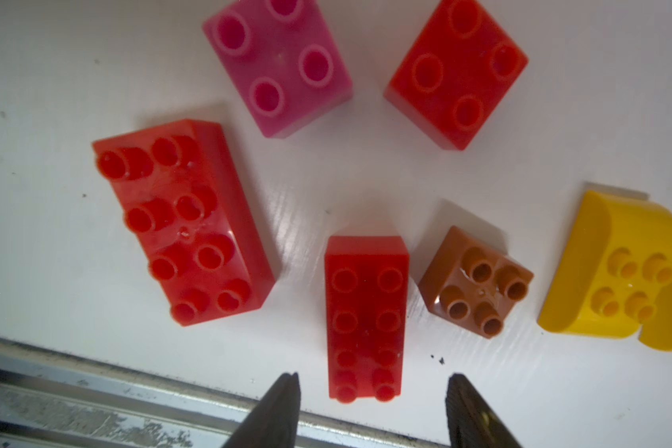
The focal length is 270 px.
wrist cam up-down from the gripper's centerline to the small red plastic brick at (x=167, y=167): Up by 7.0 centimetres
the small red plastic brick at (x=167, y=167) lateral offset from the jaws: Left by 6.2 centimetres
the small red plastic brick at (x=167, y=167) along-axis distance ahead of gripper: 1.8 centimetres
